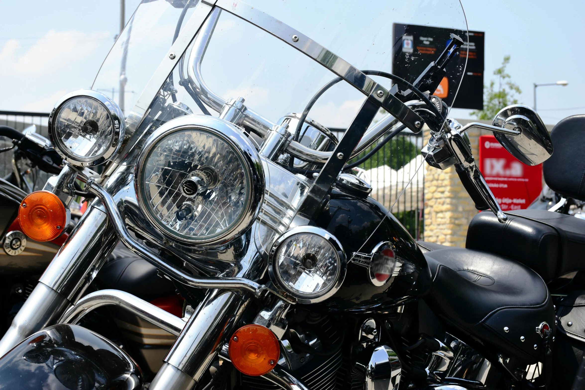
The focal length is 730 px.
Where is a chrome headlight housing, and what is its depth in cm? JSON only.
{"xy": [199, 181], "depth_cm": 118.8}
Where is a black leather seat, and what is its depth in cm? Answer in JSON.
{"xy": [491, 300], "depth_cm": 160.8}
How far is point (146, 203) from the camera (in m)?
1.189
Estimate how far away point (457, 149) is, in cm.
135.8
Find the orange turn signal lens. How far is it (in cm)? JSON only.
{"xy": [254, 350], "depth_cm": 122.2}
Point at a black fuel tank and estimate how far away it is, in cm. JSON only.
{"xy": [363, 240], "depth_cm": 133.3}
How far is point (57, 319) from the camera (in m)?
1.263
